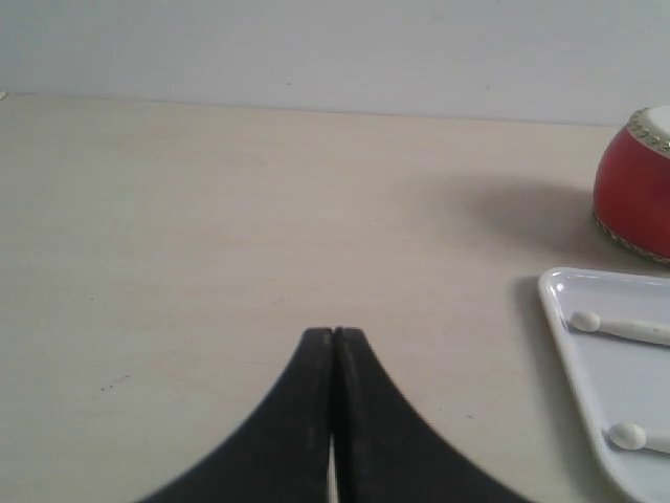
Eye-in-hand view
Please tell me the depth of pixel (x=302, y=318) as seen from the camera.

It's 36.8 centimetres away.

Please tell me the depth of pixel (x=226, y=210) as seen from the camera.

It's 47.3 centimetres away.

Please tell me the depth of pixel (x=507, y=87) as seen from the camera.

It's 65.7 centimetres away.

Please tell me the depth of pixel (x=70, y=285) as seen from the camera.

It's 38.1 centimetres away.

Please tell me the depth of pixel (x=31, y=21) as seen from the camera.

It's 60.2 centimetres away.

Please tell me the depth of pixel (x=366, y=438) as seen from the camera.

It's 7.3 centimetres away.

